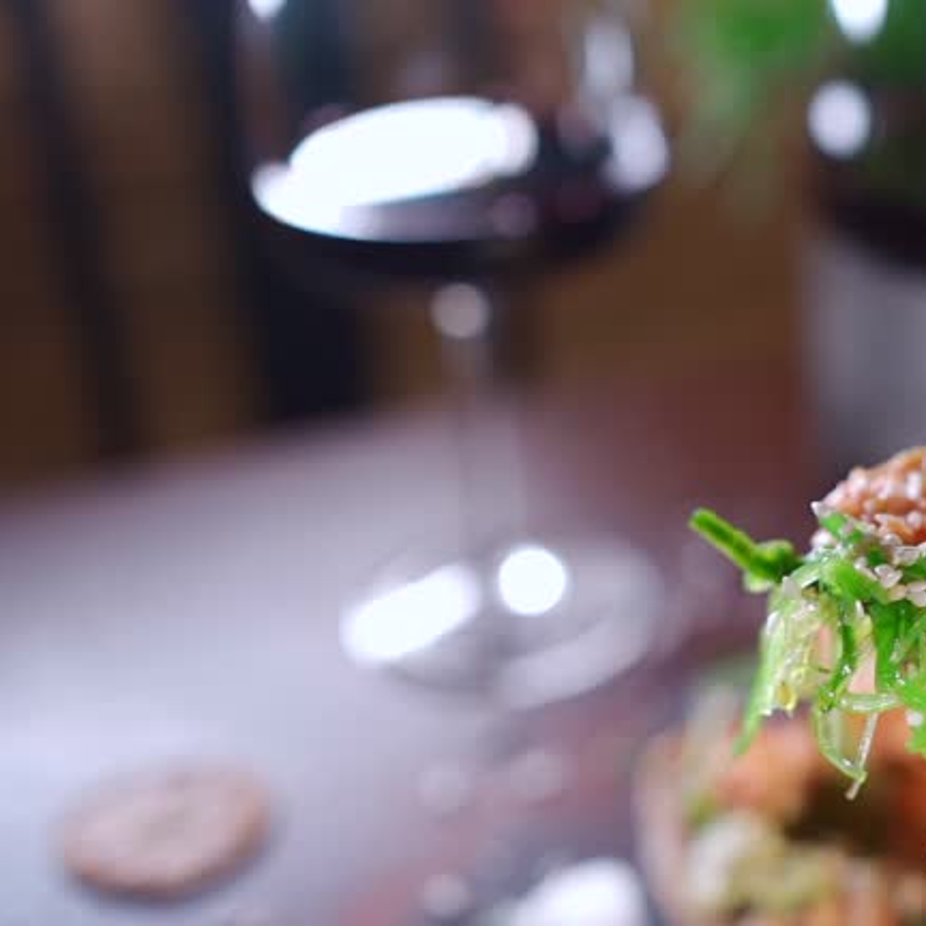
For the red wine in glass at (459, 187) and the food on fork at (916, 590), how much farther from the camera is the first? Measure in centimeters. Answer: The red wine in glass at (459, 187) is 20.5 centimeters farther back.
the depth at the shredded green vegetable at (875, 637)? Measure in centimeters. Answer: Depth: 36.0 centimeters.
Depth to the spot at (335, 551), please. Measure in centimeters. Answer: The depth is 64.6 centimeters.
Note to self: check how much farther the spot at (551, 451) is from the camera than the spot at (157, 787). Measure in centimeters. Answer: Roughly 15.0 centimeters.
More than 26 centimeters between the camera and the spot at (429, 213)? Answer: Yes.
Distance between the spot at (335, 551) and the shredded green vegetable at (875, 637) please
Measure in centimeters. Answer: Approximately 31.4 centimeters.
